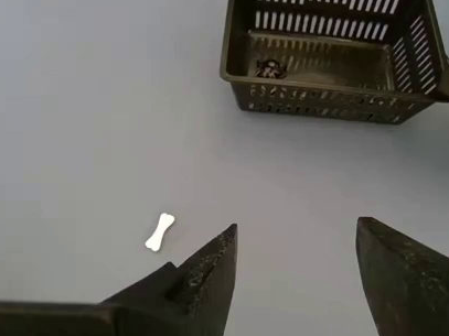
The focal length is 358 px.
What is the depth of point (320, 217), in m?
0.248
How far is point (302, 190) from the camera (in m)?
0.256
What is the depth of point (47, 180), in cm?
24.3
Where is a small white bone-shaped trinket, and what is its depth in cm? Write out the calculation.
Pixel: (161, 233)
Opposite edges: (150, 249), (169, 213)
Size in the image = √((169 - 150)² + (249 - 213)²) = 41 px
True size ≈ 2.6 cm
Distance = focal length · true size / size in the image = 358 · 2.6 / 41 = 22.7 cm
